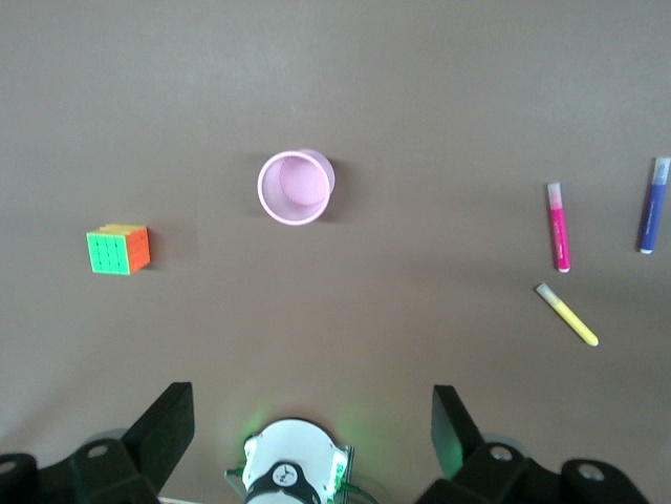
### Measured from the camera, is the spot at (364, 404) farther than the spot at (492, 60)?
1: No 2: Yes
2: Yes

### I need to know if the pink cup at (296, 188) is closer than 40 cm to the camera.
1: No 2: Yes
1: No

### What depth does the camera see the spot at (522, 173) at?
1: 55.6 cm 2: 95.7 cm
1: 55.6 cm

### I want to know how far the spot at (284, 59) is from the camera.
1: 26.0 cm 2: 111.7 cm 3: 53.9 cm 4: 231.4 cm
3: 53.9 cm

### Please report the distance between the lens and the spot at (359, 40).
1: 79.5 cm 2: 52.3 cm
2: 52.3 cm

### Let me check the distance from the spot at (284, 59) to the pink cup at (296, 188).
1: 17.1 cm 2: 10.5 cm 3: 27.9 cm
1: 17.1 cm

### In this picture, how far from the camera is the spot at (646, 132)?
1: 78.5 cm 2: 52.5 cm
2: 52.5 cm

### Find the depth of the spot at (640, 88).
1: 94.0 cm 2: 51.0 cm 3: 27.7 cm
2: 51.0 cm

